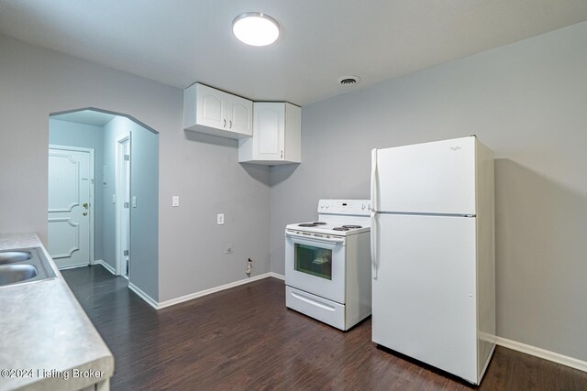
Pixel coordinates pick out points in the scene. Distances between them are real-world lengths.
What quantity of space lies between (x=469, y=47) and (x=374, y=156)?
1.21 m

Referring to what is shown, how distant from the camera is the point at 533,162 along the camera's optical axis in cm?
214

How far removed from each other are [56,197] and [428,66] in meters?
5.52

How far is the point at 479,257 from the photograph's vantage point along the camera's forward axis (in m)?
1.79

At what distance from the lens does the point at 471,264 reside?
5.74ft

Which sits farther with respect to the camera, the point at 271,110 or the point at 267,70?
the point at 271,110

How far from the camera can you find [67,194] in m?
4.55

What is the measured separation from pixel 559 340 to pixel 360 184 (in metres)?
2.01

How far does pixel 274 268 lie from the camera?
13.4 feet

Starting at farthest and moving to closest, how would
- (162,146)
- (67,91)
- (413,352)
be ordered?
(162,146), (67,91), (413,352)

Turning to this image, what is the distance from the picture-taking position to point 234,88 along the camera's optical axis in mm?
3115

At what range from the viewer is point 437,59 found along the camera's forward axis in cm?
246

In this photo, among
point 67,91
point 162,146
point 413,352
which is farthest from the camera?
point 162,146

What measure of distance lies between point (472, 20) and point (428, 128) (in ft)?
3.04

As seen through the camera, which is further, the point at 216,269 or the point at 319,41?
the point at 216,269

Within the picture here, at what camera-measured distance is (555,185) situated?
2051 mm

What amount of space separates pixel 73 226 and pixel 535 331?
6.09 meters

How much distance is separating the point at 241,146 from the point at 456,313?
2925mm

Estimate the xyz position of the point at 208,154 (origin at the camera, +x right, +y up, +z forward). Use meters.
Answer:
(-1.04, 0.51, 3.41)

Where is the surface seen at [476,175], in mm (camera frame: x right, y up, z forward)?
(1167, 129, 1766)

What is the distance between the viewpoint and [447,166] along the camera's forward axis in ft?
6.06

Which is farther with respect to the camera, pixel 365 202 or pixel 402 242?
pixel 365 202

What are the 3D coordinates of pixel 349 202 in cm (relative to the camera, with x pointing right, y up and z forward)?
(64, -8, 314)
